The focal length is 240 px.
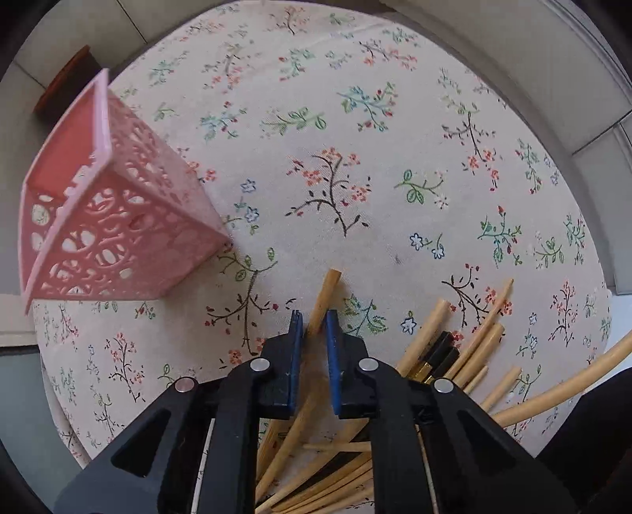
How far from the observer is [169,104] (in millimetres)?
158

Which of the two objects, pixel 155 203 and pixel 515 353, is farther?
pixel 515 353

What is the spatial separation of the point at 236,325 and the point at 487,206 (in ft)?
0.58

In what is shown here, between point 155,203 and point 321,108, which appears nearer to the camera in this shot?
point 155,203

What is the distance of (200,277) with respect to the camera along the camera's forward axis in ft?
0.45

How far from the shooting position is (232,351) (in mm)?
130

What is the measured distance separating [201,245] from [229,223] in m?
0.03

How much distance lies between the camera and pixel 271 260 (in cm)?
13.6

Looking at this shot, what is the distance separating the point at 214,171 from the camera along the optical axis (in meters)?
0.15

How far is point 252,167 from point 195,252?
0.07 m

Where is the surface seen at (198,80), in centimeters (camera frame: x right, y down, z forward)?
(-10.8, -16.5, 16.0)

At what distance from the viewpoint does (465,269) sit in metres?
0.13

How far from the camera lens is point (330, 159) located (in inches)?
5.60

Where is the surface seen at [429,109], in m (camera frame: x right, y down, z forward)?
(0.086, -0.113, 0.144)

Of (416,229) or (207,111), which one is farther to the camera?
(207,111)

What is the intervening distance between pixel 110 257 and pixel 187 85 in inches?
7.45

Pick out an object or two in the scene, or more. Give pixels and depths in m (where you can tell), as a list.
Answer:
- pink perforated square holder (107,212)
- round table (356,138): 0.143 m

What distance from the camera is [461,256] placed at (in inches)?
5.09
